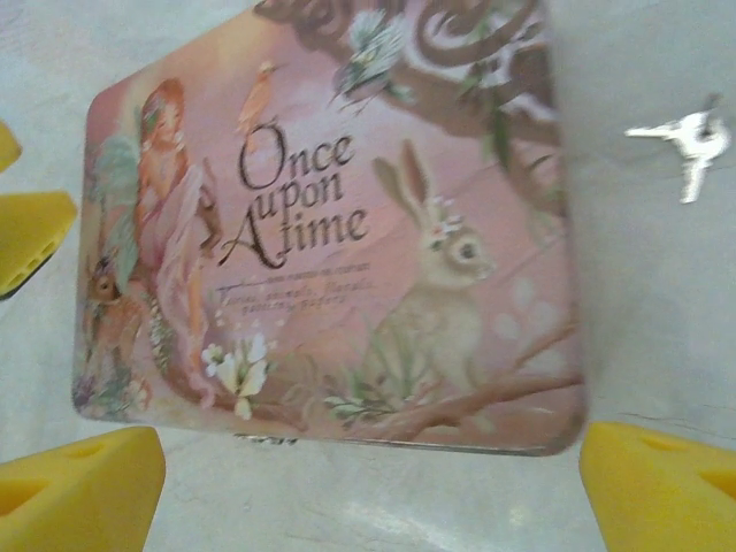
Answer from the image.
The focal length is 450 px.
In this image, is the tin near x=334, y=230 less than 20 cm from the tips of the fingers? (yes/no)
=> yes
Project the fingertip-to-small thin silvery-grey metal key near x=688, y=139 vector onto the approach axis: how long is it? [cm]
=> 11.8 cm
Where is the small thin silvery-grey metal key near x=688, y=139 vertically relative to where my hand is pointing, in the wrist camera image? [cm]
=> up 4.3 cm
Should the jaws be shifted right to match up with the small thin silvery-grey metal key near x=688, y=139? (yes/no)
=> yes
